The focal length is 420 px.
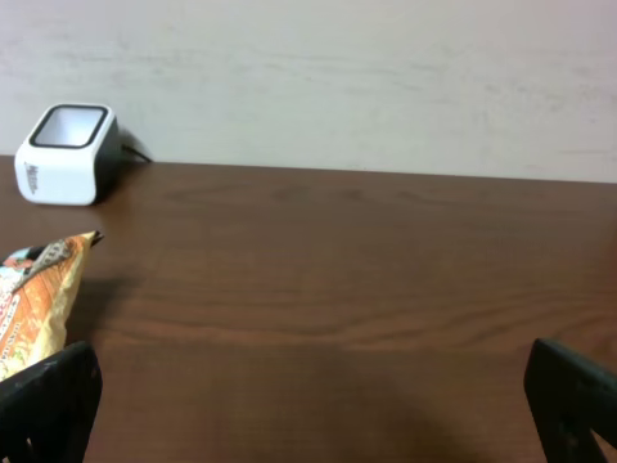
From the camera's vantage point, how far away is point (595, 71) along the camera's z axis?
0.53 meters

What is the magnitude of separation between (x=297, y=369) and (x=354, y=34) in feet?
1.33

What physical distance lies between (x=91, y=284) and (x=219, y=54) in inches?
12.54

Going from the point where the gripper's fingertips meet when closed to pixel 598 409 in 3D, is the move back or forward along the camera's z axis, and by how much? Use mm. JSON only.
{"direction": "back", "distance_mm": 23}

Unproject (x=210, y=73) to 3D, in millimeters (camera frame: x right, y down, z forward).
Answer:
(-125, -200, 527)

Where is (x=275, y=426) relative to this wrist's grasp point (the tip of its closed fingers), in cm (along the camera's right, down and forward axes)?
(-2.0, 8.5, 16.0)

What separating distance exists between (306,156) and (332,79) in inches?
4.29

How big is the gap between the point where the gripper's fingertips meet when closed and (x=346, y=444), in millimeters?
180

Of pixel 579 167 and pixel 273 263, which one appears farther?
pixel 579 167

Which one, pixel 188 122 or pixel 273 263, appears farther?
pixel 188 122

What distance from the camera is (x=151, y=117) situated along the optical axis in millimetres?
555

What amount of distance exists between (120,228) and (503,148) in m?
0.51

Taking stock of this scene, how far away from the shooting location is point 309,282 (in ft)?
1.23

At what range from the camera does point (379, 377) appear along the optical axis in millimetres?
290

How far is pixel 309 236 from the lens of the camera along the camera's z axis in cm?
44.1

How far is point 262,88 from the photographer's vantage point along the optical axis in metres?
0.54

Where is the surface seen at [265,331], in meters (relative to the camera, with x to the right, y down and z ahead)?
(-0.033, 0.077, 0.323)

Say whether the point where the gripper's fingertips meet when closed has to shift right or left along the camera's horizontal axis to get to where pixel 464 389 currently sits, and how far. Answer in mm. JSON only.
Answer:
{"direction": "right", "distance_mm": 107}

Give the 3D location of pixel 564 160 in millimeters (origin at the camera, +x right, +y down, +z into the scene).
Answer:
(365, -102, 591)

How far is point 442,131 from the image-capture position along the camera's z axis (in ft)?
1.87

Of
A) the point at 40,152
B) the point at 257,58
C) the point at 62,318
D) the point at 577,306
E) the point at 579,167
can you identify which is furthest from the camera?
the point at 579,167

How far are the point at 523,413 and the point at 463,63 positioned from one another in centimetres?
42.1

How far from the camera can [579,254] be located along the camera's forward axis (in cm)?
44.0

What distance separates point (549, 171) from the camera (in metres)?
0.60

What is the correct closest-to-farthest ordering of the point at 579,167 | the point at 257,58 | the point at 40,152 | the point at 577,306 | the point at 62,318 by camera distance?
the point at 62,318 < the point at 577,306 < the point at 40,152 < the point at 257,58 < the point at 579,167

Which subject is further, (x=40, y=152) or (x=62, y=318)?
(x=40, y=152)

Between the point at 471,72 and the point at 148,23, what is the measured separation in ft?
1.33
